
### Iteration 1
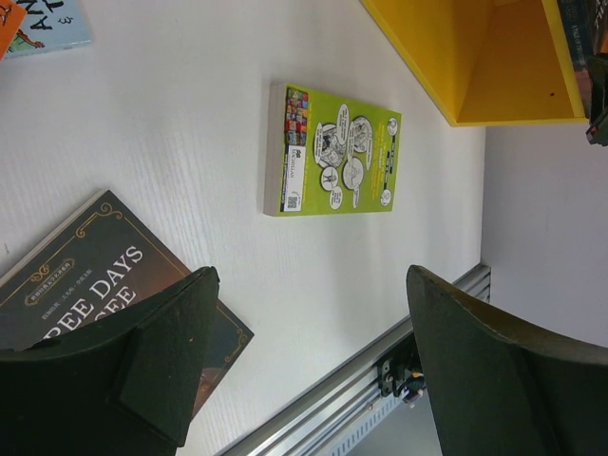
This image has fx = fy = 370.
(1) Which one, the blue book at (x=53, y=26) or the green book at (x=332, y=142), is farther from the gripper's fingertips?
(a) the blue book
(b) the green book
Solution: b
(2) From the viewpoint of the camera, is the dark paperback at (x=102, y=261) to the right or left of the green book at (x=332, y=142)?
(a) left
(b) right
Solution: a
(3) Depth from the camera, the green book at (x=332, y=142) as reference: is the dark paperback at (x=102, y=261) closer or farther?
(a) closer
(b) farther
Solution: a

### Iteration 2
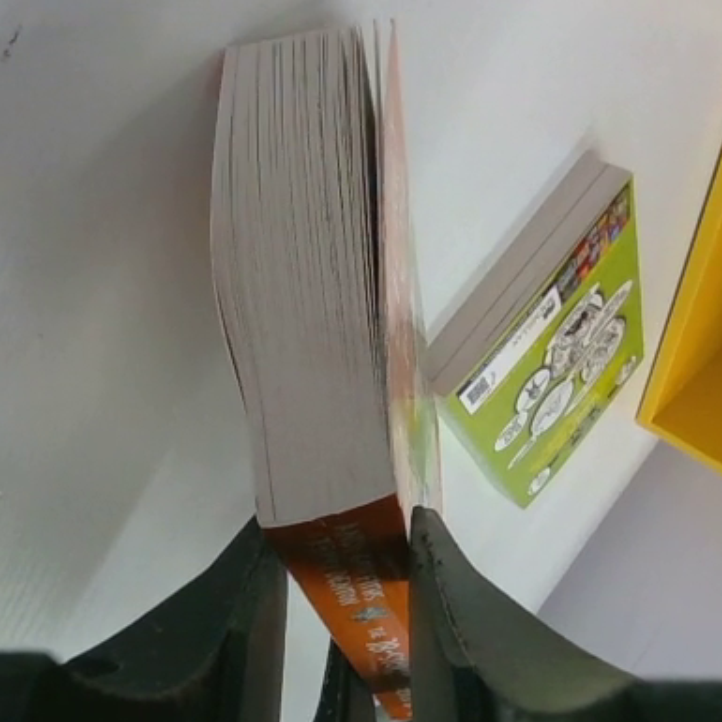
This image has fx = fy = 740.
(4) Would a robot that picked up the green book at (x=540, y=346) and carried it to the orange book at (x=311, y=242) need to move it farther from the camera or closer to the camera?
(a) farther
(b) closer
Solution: b
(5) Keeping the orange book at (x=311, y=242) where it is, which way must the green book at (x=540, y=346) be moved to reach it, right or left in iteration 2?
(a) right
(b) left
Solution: b
